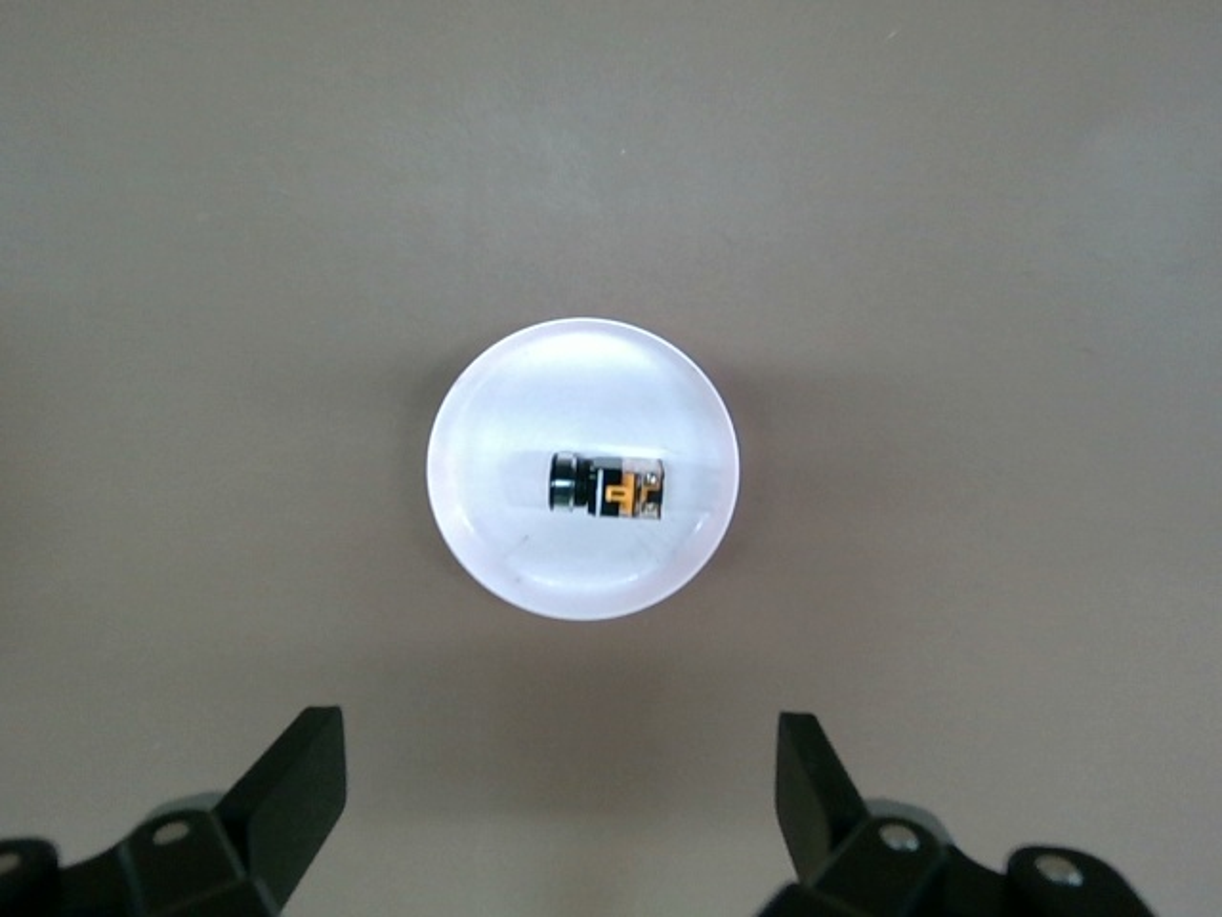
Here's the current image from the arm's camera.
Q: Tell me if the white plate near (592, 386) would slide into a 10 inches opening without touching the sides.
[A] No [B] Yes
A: B
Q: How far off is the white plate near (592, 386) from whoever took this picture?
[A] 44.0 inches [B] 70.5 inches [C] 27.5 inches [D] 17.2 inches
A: D
